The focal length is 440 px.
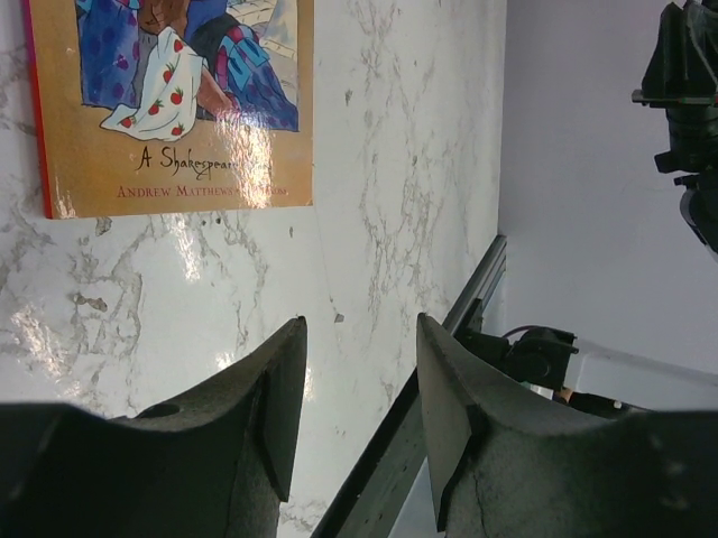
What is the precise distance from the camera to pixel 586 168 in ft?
2.376

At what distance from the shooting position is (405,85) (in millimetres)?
366

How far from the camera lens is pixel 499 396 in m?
0.080

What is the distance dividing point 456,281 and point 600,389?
0.217 metres

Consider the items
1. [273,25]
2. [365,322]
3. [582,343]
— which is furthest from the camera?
[582,343]

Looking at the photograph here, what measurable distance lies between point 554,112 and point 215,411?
0.764m

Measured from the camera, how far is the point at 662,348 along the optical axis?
81.5cm

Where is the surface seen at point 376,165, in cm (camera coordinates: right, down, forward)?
(0.8, -8.2, 34.2)

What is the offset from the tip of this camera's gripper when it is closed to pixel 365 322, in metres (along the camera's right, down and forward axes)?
(0.001, 0.024, 0.216)

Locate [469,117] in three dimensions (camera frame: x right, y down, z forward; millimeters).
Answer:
(127, -188, 537)

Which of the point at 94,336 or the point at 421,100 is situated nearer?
the point at 94,336

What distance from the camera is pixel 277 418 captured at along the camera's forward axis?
98 millimetres

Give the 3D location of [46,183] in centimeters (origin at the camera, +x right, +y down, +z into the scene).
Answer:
(-10.2, -2.8, 13.9)

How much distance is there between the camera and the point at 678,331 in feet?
2.583

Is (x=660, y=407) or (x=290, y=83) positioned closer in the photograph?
(x=290, y=83)

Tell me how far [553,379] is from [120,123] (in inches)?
21.25

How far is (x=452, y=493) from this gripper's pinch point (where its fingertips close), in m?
0.070

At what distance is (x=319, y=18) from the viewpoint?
0.830 ft

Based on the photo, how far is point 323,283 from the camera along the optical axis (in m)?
0.300

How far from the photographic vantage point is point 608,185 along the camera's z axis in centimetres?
72.3

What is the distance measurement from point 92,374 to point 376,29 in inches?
11.04

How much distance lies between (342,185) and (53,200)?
0.611 feet

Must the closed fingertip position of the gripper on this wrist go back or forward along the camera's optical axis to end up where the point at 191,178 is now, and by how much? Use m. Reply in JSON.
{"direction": "forward", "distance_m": 0.032}

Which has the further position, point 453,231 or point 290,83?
point 453,231

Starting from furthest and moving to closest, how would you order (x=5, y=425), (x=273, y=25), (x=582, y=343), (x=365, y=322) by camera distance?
1. (x=582, y=343)
2. (x=365, y=322)
3. (x=273, y=25)
4. (x=5, y=425)

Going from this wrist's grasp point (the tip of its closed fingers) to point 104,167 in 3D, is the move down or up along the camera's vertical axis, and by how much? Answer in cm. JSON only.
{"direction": "up", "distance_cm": 5.5}

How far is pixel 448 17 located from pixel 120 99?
37.3cm
